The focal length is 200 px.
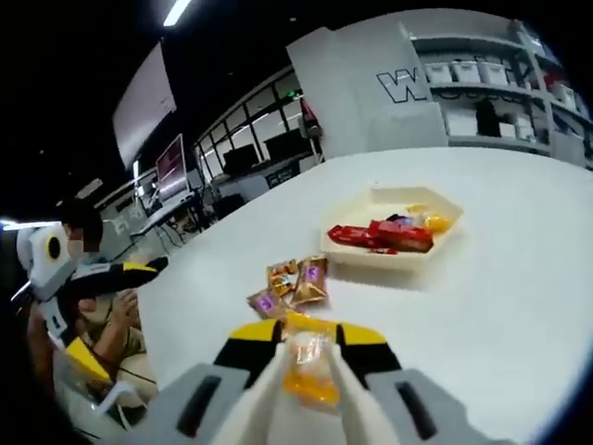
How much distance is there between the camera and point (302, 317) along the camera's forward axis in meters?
0.147

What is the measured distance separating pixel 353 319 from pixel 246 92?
444.0 centimetres

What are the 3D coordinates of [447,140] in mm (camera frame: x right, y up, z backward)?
(746, 483, -741)

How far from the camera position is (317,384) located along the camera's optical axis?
0.100 meters

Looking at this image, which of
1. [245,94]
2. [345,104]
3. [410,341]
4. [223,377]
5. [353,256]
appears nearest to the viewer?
[223,377]

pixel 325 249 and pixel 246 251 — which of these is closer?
pixel 325 249

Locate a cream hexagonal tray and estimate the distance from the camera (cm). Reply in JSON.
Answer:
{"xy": [389, 260], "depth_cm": 18.2}

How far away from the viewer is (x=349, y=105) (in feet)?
6.777

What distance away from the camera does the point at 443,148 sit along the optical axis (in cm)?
70.7

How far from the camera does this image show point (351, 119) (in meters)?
2.162

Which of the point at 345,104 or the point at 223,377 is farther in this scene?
the point at 345,104

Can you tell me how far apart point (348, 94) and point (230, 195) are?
2171mm

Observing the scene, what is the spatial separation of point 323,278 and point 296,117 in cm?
367.8

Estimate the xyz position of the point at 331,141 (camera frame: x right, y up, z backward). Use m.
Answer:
(0.344, 1.239, -2.444)

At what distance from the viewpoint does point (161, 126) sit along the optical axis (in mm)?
475

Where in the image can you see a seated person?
(88, 315)

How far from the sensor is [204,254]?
0.418 m

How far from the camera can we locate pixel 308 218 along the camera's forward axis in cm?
41.3

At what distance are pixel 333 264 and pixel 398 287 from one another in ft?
0.309

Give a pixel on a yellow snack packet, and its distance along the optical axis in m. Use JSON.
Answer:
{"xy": [310, 371], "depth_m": 0.106}
